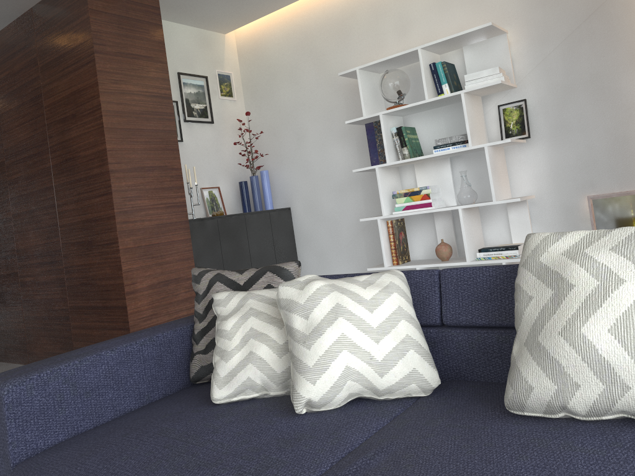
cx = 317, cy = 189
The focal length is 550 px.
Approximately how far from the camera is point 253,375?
1543 mm

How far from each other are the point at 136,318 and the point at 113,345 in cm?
173

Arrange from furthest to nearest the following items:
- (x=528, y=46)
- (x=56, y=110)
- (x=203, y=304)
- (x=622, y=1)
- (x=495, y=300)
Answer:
(x=56, y=110) → (x=528, y=46) → (x=622, y=1) → (x=203, y=304) → (x=495, y=300)

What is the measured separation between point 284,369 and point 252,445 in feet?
0.96

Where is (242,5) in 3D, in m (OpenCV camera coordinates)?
(-0.60, -1.46, 4.37)

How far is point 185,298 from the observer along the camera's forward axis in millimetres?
3676

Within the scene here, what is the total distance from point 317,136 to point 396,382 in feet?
10.7

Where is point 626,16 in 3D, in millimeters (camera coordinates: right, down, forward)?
(1771, -990, 3137)

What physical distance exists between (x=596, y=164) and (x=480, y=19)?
1205mm

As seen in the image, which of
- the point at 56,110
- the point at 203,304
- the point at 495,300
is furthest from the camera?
the point at 56,110

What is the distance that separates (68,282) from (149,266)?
0.69m

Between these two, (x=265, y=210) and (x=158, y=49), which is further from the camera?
(x=265, y=210)

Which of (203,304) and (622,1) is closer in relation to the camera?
(203,304)

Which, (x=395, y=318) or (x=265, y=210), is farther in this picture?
(x=265, y=210)

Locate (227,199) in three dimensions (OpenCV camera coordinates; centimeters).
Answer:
(-77, 9, 469)

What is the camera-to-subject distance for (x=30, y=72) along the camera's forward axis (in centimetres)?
392

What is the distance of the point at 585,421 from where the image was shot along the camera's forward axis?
1.12 m

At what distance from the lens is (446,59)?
150 inches

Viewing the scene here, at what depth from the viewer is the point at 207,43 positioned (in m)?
4.77

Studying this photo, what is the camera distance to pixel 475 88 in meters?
3.38

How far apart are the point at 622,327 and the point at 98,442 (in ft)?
4.21

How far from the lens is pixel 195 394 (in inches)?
68.0

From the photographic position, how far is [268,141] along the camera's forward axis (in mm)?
4868
